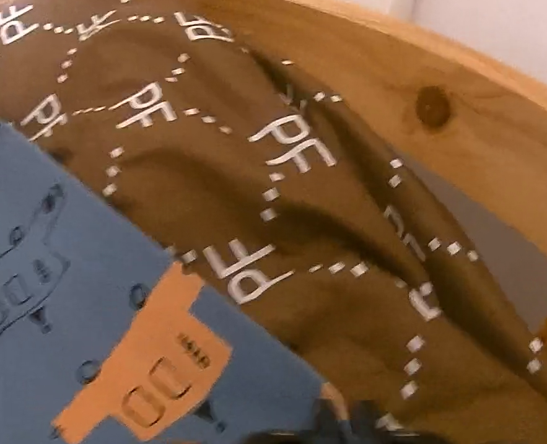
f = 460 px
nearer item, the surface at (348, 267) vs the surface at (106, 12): surface at (348, 267)
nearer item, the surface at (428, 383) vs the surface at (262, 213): surface at (428, 383)
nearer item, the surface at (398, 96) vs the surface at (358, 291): surface at (358, 291)
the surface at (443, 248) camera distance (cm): 18.1
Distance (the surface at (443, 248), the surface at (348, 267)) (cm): 4.0
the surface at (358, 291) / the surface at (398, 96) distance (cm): 9.3
